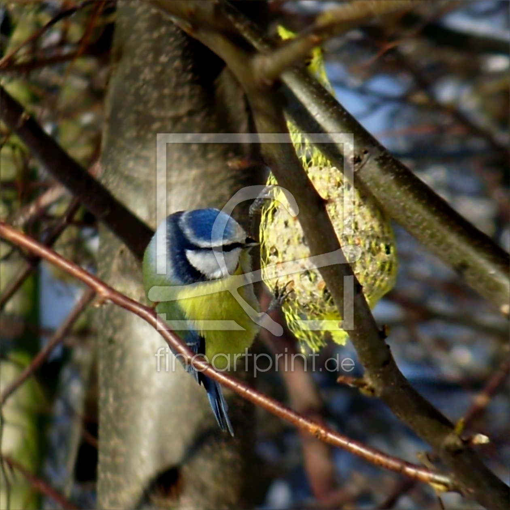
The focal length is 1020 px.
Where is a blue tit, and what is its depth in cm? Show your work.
Location: (215, 286)
Opposite edges: (191, 211), (232, 435)
Size in the image = √((232 − 191)² + (435 − 211)²) = 228 px
True size ≈ 11.2 cm
Distance from the camera = focal length × true size ÷ size in the image = 1020 × 11.2 ÷ 228 = 50.1 cm
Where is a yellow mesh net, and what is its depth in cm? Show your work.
Location: (344, 221)
Opposite edges: (316, 50), (324, 343)
Size in the image = √((324 − 316)² + (343 − 50)²) = 293 px
True size ≈ 14.0 cm
Distance from the camera = focal length × true size ÷ size in the image = 1020 × 14.0 ÷ 293 = 48.7 cm
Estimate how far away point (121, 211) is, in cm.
50.4
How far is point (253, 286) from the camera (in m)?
0.511
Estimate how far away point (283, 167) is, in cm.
35.4
